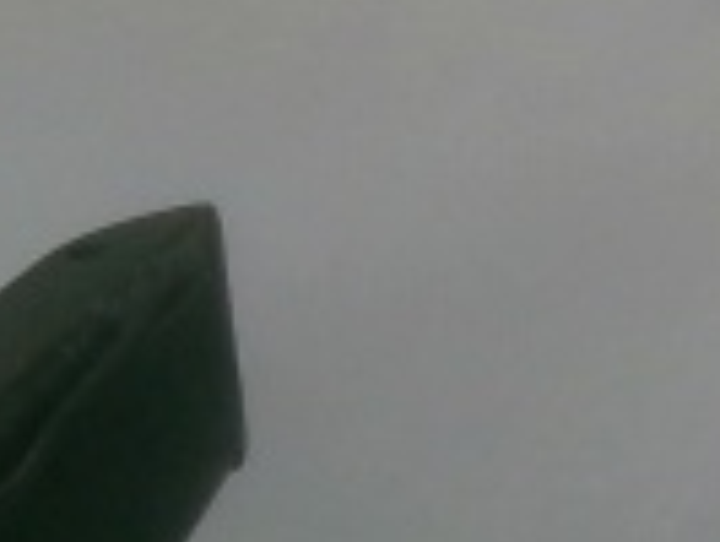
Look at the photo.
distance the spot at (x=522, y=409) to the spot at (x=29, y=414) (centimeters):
10.7
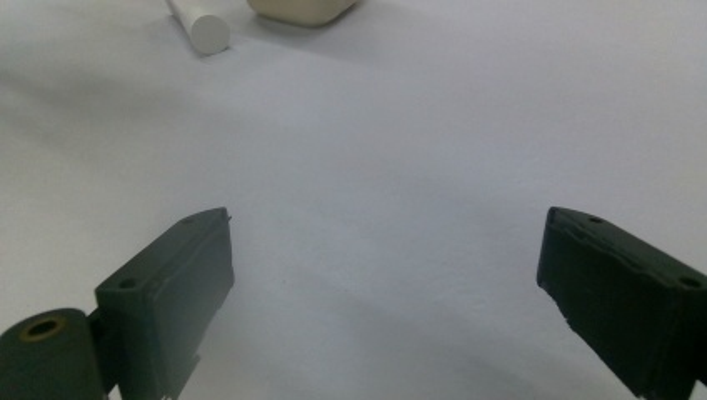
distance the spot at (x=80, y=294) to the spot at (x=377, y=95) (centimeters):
17.4
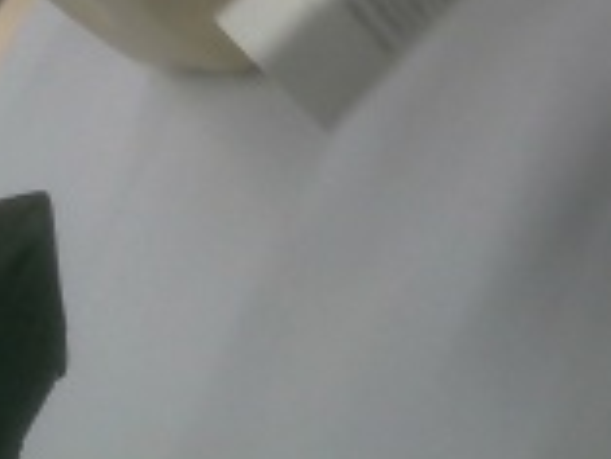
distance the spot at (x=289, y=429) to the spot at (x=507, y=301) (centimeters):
5.4
